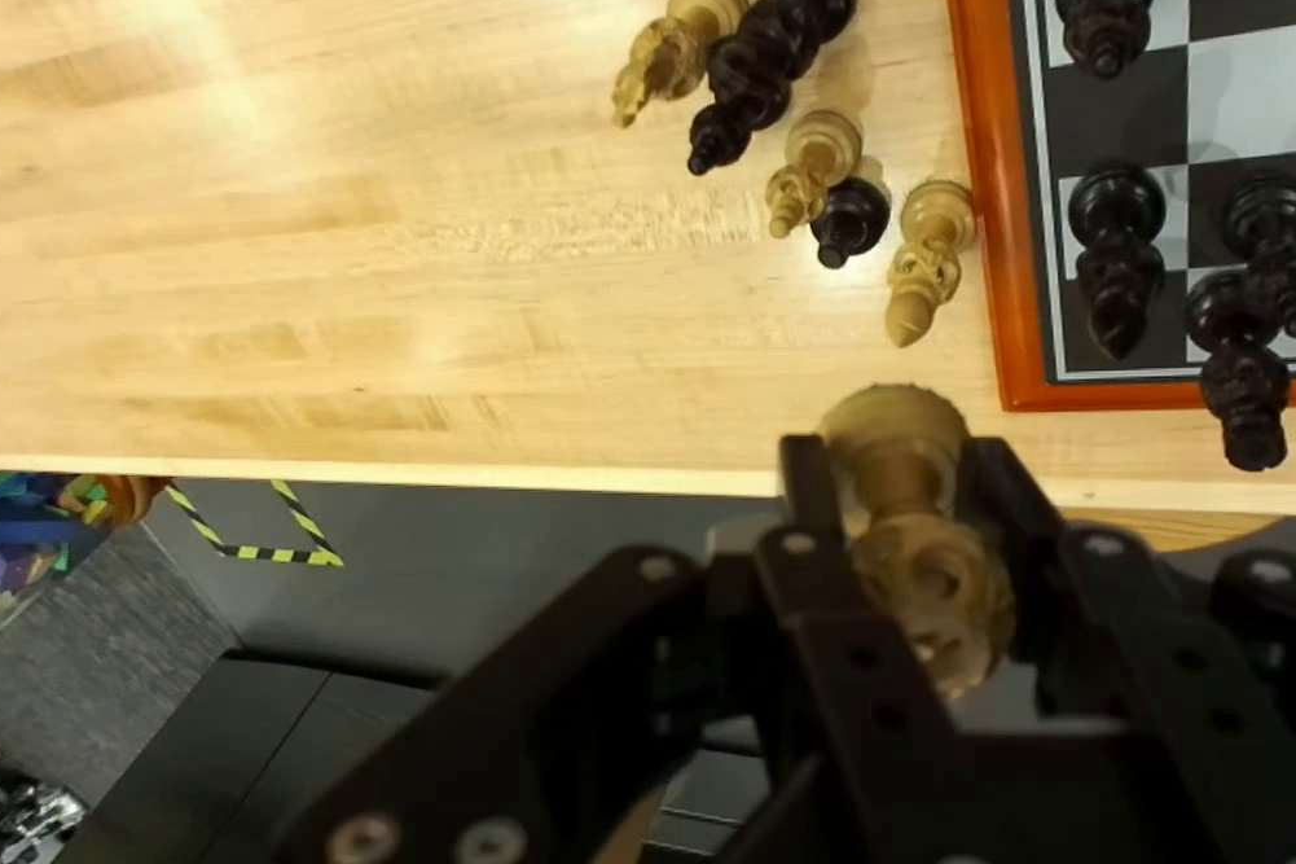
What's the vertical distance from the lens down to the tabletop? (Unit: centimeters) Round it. roughly 33 cm
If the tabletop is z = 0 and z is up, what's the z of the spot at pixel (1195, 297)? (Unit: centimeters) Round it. roughly 2 cm
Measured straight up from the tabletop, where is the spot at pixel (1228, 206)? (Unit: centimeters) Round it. roughly 2 cm
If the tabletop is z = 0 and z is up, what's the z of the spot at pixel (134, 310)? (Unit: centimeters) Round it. roughly 0 cm
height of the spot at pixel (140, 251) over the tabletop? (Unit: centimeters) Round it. roughly 0 cm
